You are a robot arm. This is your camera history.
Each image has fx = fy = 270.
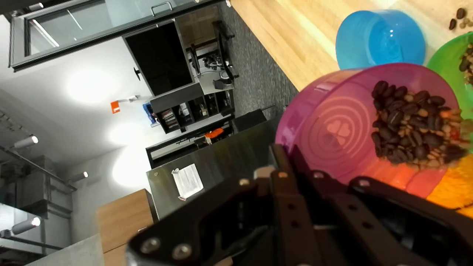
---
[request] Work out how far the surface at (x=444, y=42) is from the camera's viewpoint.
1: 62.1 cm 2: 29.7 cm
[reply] 2
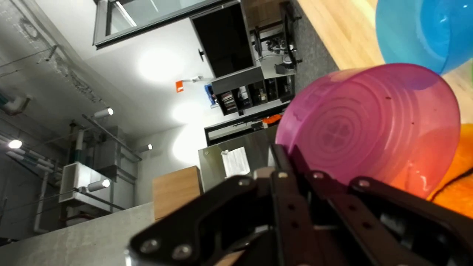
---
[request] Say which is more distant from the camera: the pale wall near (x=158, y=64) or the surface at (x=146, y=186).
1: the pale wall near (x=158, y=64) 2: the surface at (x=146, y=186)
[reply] 2
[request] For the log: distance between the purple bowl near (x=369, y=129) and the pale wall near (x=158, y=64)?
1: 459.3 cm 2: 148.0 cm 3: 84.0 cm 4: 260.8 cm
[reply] 1
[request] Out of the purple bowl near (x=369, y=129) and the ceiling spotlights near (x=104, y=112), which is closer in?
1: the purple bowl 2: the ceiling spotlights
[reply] 1
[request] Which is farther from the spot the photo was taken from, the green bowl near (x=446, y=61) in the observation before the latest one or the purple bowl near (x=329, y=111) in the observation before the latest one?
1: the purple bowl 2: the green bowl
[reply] 2
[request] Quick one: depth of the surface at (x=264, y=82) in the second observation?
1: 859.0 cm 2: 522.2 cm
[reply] 2
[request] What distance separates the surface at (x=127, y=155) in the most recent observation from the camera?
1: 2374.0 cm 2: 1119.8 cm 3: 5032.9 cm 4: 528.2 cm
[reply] 4
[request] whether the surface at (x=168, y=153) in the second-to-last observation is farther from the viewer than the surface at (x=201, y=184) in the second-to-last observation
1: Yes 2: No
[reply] 1
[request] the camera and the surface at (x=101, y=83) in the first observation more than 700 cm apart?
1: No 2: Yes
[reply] 1
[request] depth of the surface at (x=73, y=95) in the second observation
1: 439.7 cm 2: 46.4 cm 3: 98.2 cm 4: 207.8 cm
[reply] 1
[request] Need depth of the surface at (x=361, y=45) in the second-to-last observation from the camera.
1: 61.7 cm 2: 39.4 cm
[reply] 2
